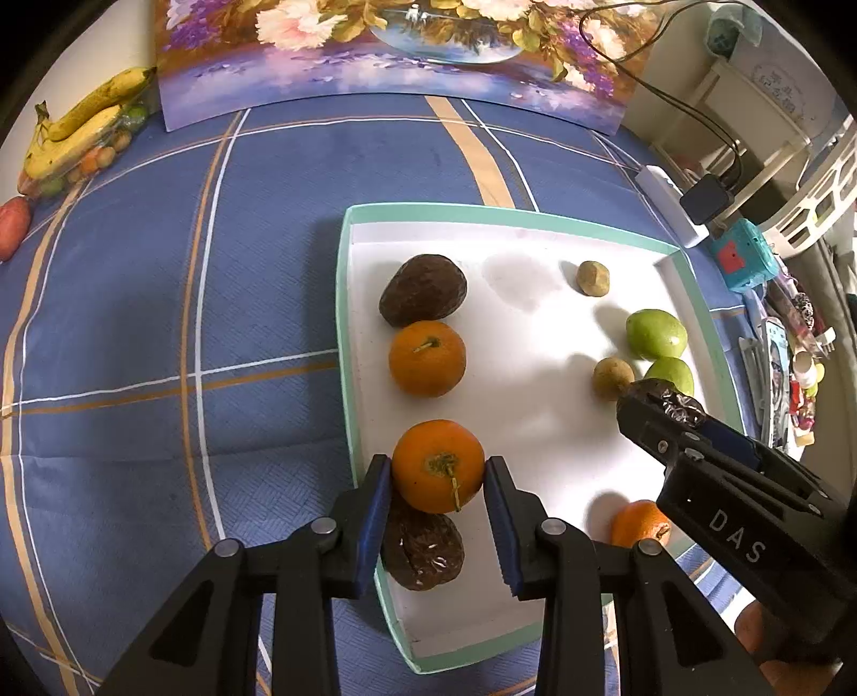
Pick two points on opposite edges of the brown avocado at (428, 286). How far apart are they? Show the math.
Real size ≈ 4.2 cm
Opposite edges: (381, 296), (465, 279)
Size in the image = sqrt((465 - 381)^2 + (296 - 279)^2) = 86 px
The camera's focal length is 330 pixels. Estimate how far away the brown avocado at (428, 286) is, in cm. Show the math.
Depth = focal length * real size / size in the image = 330 * 4.2 / 86 = 16.1 cm
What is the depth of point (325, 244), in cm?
17.6
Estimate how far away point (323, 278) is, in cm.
17.0
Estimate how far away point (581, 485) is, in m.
0.165
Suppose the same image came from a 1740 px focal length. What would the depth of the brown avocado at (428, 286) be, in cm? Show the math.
Depth = focal length * real size / size in the image = 1740 * 4.2 / 86 = 85.0 cm
